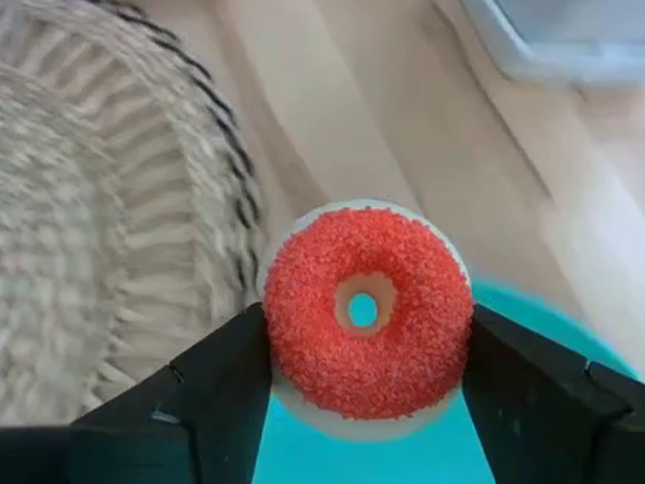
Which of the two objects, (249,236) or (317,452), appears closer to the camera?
(317,452)

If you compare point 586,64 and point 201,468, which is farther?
point 586,64

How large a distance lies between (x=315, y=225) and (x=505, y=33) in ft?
0.554

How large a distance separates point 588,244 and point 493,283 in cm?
4.5

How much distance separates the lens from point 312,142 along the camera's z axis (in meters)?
0.232

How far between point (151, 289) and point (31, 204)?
7.7 centimetres

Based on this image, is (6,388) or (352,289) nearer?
(352,289)

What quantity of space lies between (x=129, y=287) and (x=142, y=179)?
52 millimetres

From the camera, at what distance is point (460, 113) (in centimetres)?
23.0

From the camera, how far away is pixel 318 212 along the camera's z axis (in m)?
0.102

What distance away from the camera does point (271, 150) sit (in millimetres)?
233

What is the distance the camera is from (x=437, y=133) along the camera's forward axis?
0.228 metres

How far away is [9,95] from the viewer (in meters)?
0.251

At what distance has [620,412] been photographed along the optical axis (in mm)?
60

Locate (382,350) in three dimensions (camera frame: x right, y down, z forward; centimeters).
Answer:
(1.1, 2.1, 9.2)

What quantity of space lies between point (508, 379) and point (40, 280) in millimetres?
215

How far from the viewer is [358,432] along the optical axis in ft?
0.304

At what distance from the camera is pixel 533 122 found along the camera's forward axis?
22.5 centimetres

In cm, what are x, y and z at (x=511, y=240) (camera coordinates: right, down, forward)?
(8.3, -0.1, 21.1)

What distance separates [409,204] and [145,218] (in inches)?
4.83

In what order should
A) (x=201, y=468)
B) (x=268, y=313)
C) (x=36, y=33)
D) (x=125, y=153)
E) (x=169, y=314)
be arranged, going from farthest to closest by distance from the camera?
(x=36, y=33) → (x=125, y=153) → (x=169, y=314) → (x=268, y=313) → (x=201, y=468)

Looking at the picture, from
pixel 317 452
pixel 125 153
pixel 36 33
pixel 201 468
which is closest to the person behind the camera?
pixel 201 468

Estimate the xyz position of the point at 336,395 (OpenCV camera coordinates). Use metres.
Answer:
(0.003, 0.029, 0.090)
